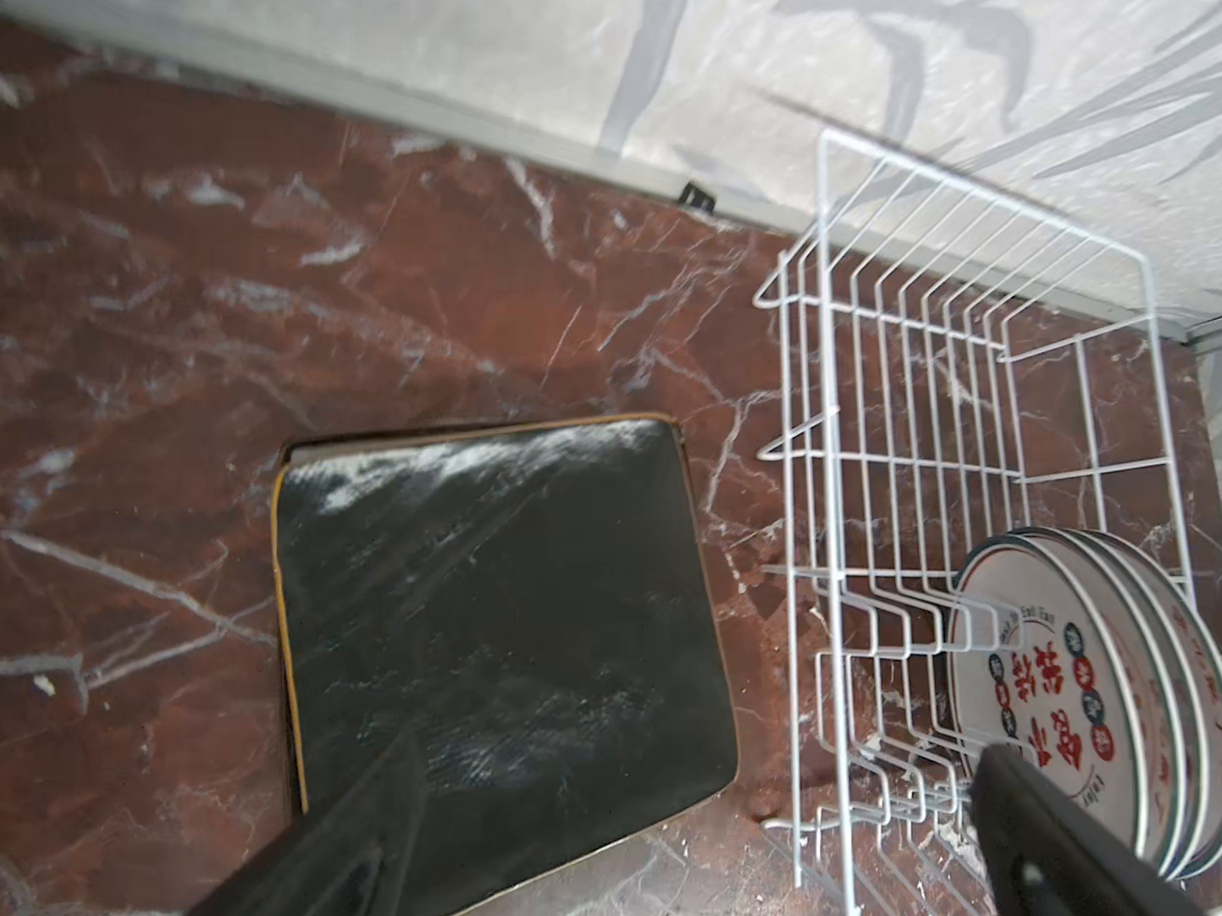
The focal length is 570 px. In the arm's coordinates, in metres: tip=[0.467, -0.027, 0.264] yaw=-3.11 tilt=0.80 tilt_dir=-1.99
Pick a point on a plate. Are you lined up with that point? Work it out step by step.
Plate: pixel (1039, 693)
Where the gripper would land if it went straight down: (508, 663)
Error right in the picture ≈ 0.317 m
Error up in the picture ≈ -0.026 m
Picture right, in the arm's axes = (cos(yaw), sin(yaw)) = (cos(-3.11), sin(-3.11)) = (-1.000, -0.032)
Picture up, in the arm's axes = (-sin(yaw), cos(yaw)) = (0.032, -1.000)
Move = error right * picture right + error up * picture up = 0.317 * (-1.000, -0.032) + (-0.026) * (0.032, -1.000) = (-0.318, 0.016) m
New position = tip + move = (0.467, -0.027) + (-0.318, 0.016) = (0.149, -0.011) m
Distance to move = sqrt((-0.318)^2 + 0.016^2) = 0.318 m
Lined up (within 0.02 m)? 0.318 >= 0.02, so no
